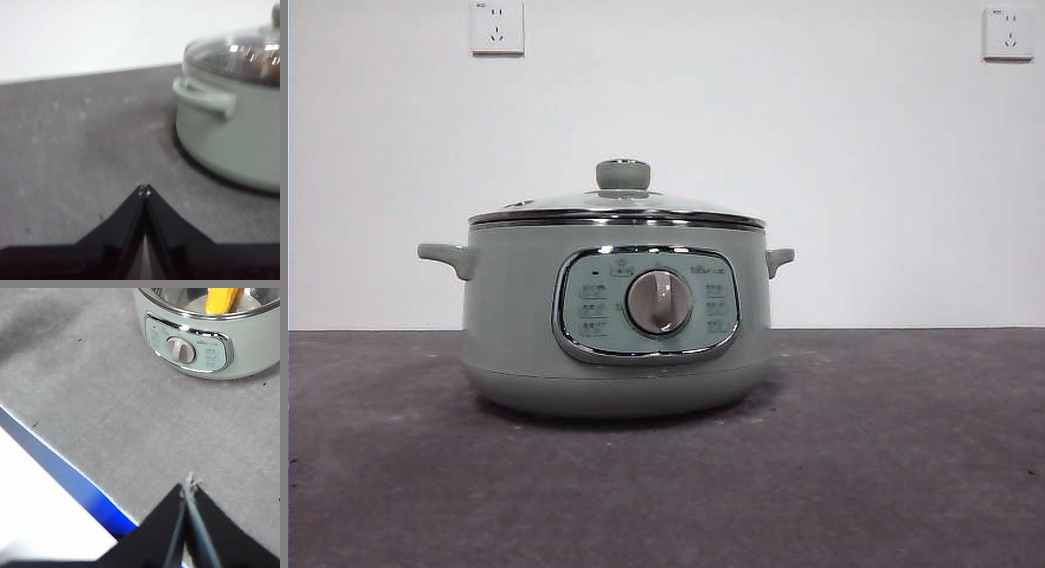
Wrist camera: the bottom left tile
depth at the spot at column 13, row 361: 59 centimeters
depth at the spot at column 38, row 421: 53 centimeters
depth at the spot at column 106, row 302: 61 centimeters
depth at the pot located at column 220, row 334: 39 centimeters
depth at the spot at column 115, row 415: 51 centimeters
